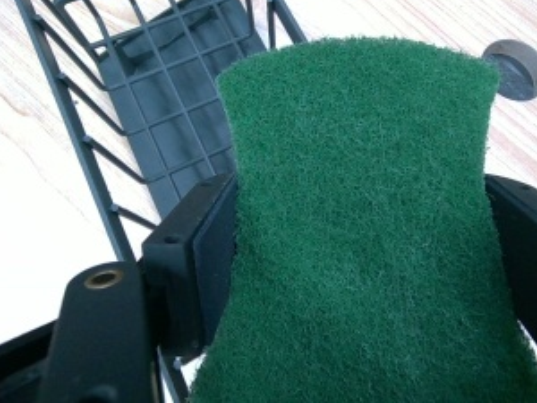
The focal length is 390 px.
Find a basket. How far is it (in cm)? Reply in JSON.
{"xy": [138, 34], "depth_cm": 21.5}
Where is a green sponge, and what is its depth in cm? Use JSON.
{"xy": [369, 317], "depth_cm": 7.9}
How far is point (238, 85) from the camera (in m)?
0.097
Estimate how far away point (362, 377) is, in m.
0.076
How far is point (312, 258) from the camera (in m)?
0.084
